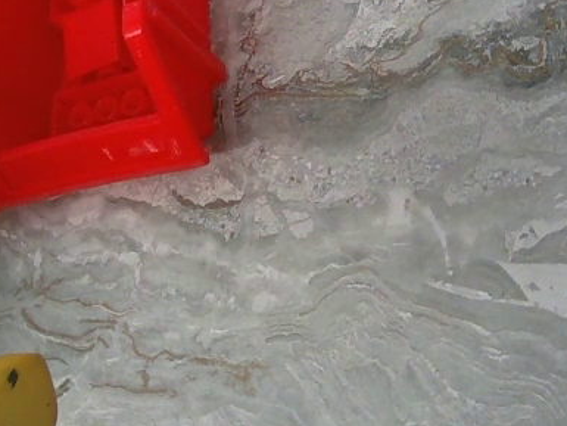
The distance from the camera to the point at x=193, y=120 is 27.0 cm.
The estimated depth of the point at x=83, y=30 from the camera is 29.9 cm.
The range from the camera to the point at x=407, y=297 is 23.8 cm.
